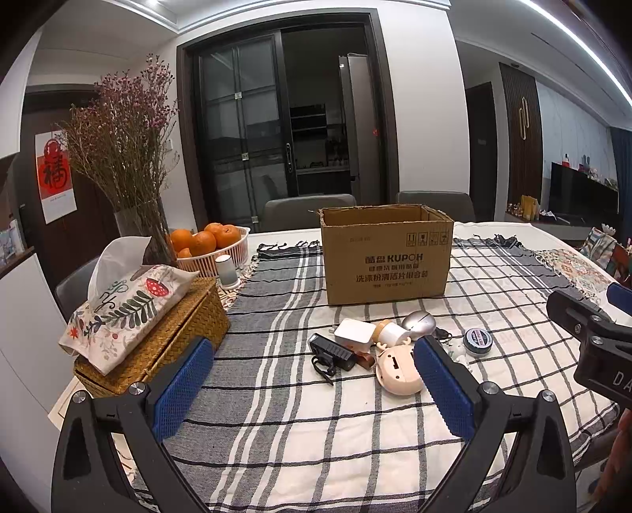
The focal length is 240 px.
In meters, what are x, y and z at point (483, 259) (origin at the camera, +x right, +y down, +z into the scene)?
(0.468, -0.026, 0.548)

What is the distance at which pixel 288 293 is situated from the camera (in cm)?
50.3

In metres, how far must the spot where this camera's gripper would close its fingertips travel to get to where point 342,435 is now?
0.178

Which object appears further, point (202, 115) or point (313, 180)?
point (313, 180)

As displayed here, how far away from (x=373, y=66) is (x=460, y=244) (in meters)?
1.558

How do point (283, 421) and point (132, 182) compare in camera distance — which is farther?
point (132, 182)

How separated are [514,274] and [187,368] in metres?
0.667

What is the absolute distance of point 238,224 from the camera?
1.899m

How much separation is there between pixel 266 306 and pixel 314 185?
2.885 m

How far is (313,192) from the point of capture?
10.291 feet

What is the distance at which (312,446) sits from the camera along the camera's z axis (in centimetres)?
21.2

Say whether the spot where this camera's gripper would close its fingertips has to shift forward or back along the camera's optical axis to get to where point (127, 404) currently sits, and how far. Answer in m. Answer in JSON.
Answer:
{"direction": "back", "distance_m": 0.076}

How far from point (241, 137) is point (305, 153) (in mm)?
1560

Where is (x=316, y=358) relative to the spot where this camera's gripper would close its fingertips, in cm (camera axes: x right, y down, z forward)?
(0.5, 9.1, 19.0)

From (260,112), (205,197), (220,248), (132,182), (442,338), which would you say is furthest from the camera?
(205,197)

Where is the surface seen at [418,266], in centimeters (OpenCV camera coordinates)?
(18.4, -0.3, 39.7)

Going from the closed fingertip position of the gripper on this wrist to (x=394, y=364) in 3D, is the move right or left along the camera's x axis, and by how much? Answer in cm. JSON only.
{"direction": "right", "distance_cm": 9.9}

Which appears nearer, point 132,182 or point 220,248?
point 132,182

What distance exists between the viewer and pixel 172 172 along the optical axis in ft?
5.231

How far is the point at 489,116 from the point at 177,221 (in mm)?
3768

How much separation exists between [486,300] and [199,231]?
194.9 cm

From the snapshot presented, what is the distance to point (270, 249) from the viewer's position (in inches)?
29.23

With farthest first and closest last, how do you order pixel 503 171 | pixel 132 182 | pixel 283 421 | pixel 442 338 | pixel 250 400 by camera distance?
pixel 503 171
pixel 132 182
pixel 442 338
pixel 250 400
pixel 283 421

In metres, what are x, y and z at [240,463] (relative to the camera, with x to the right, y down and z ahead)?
(-0.079, 0.211, 0.191)

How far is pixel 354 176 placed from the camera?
1.783m

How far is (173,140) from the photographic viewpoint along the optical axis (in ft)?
4.847

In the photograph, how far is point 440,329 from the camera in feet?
1.151
